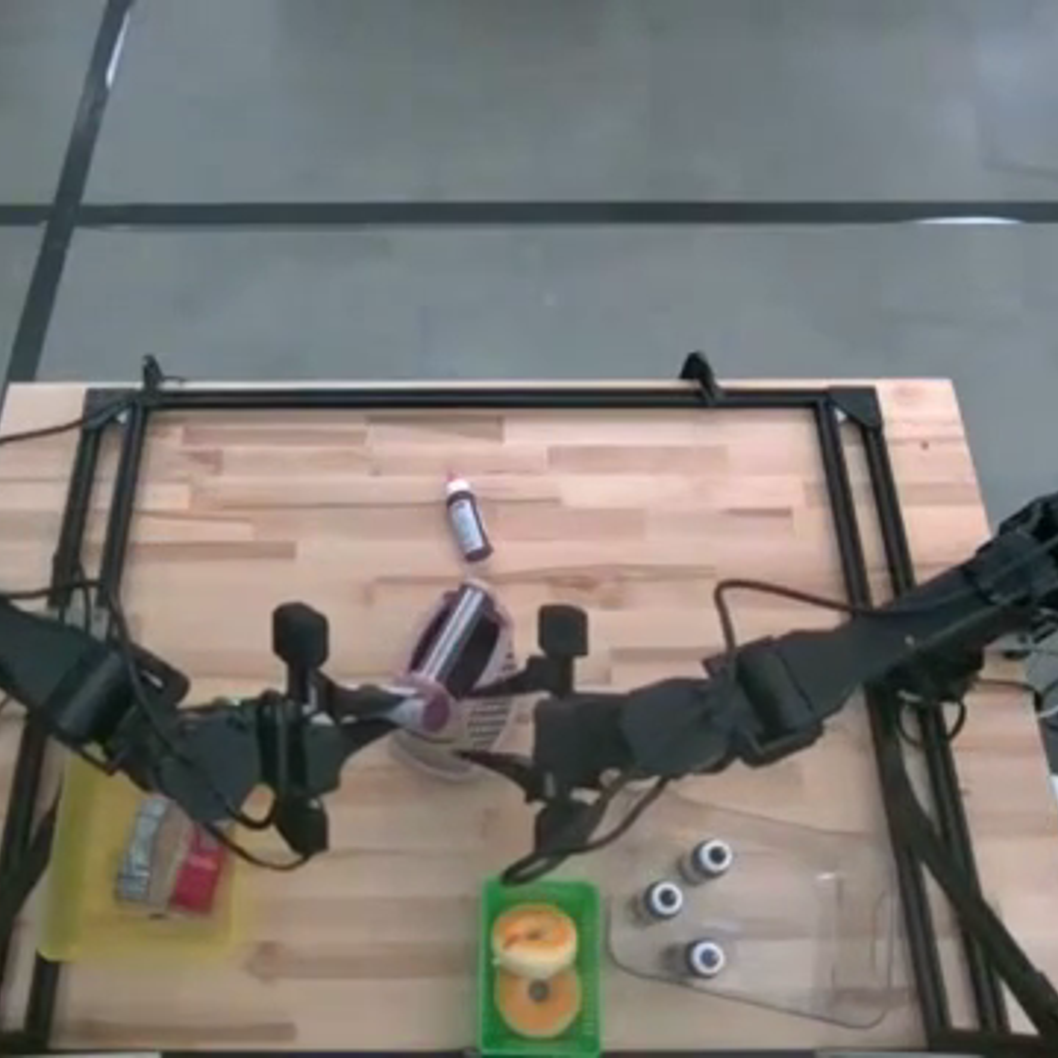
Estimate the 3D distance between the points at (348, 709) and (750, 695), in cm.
29.7
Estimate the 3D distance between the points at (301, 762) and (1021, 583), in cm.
49.9
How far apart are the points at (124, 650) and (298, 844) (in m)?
0.198
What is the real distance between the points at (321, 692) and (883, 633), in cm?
40.4
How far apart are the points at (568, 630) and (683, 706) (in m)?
0.128
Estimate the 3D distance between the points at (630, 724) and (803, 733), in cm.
11.8
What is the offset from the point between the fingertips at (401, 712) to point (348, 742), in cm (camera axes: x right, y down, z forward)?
-3.9, 1.5, -3.7
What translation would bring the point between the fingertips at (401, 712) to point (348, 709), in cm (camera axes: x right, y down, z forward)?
-3.8, -1.0, -4.2
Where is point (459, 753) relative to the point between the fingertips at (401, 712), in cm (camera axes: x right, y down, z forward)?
4.8, 2.7, -2.5
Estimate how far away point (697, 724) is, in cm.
59.2
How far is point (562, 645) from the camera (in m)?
0.699
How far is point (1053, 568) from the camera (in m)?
0.624
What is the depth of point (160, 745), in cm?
57.2
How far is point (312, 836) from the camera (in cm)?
70.3
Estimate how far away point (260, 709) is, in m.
0.684
